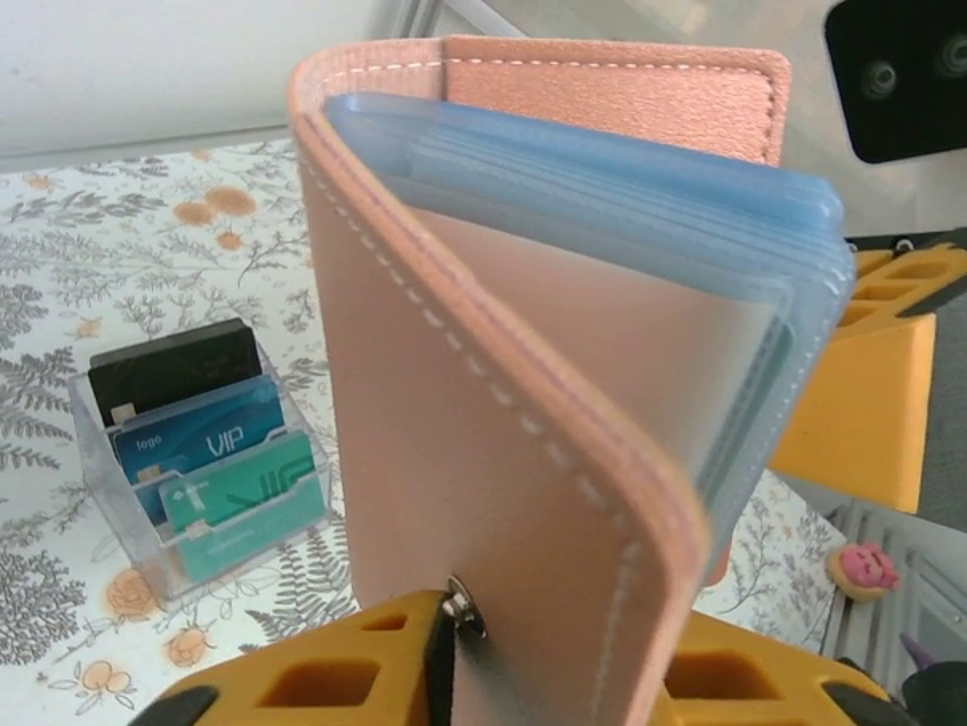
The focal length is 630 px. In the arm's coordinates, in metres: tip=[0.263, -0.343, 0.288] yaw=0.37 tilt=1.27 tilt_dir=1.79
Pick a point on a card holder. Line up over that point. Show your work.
Card holder: pixel (278, 480)
Spot straight below the gripper: below the image
Error right in the image ~ -0.037 m
Error up in the image ~ 0.178 m
Image right, in the arm's axes = (cos(yaw), sin(yaw)) = (cos(0.37), sin(0.37)) = (0.932, 0.362)
Image up, in the arm's axes = (-sin(yaw), cos(yaw)) = (-0.362, 0.932)
Move = error right * image right + error up * image up = -0.037 * (0.932, 0.362) + 0.178 * (-0.362, 0.932) = (-0.099, 0.153) m
Target = tip + move = (0.263, -0.343) + (-0.099, 0.153) = (0.164, -0.190) m
Length of the move = sqrt((-0.099)**2 + 0.153**2) = 0.182 m
Lined up already (within 0.02 m)? 0.182 >= 0.02, so no
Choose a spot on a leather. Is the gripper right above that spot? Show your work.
Leather: pixel (496, 470)
Spot straight below the gripper: below the image
Error right in the image ~ -0.019 m
Error up in the image ~ -0.003 m
Image right, in the arm's axes = (cos(yaw), sin(yaw)) = (cos(0.37), sin(0.37)) = (0.932, 0.362)
Image up, in the arm's axes = (-sin(yaw), cos(yaw)) = (-0.362, 0.932)
Move = error right * image right + error up * image up = -0.019 * (0.932, 0.362) + (-0.003) * (-0.362, 0.932) = (-0.017, -0.010) m
Target = tip + move = (0.263, -0.343) + (-0.017, -0.010) = (0.246, -0.353) m
Length of the move = sqrt((-0.017)**2 + (-0.010)**2) = 0.01972 m
Lined up (within 0.02 m)? 0.01972 < 0.02, so yes
